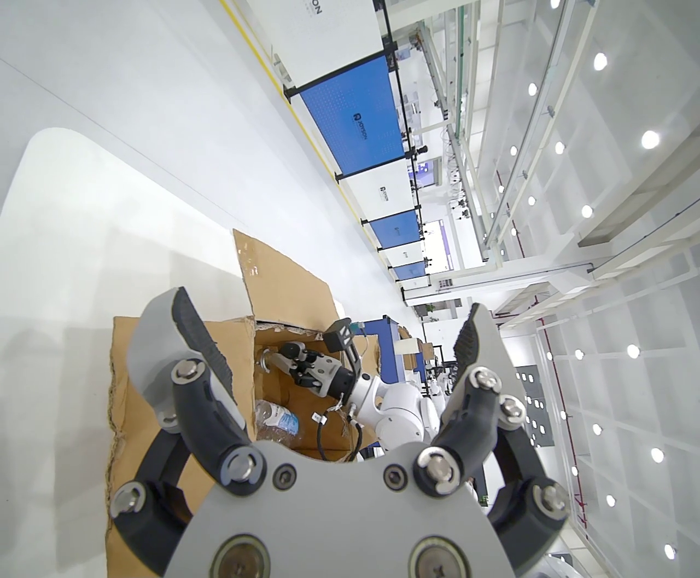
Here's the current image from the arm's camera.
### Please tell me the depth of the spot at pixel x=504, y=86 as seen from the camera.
540.2cm

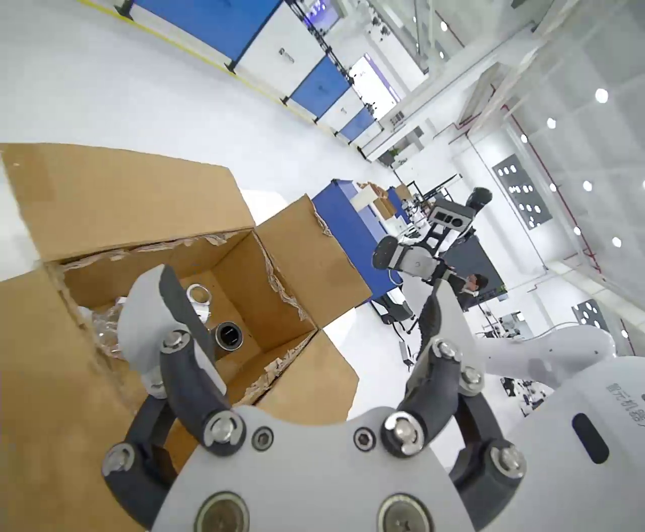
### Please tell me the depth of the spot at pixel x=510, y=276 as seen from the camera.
697.0cm

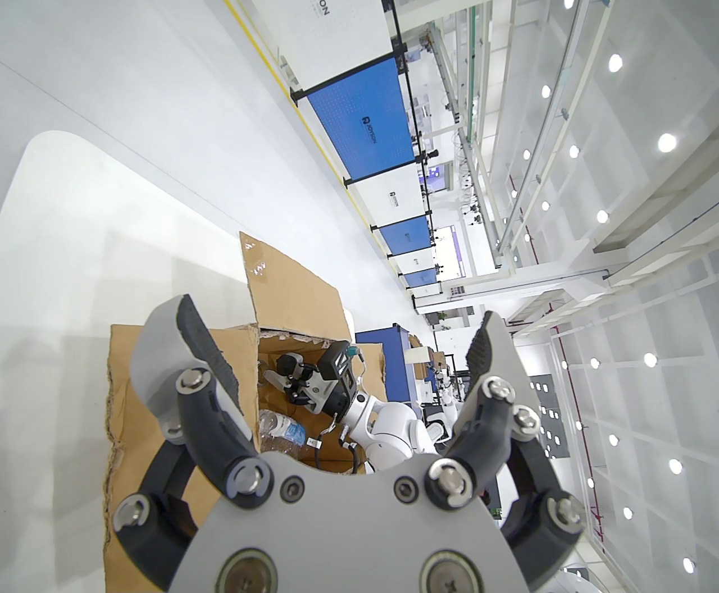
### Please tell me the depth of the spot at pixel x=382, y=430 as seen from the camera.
43.6cm

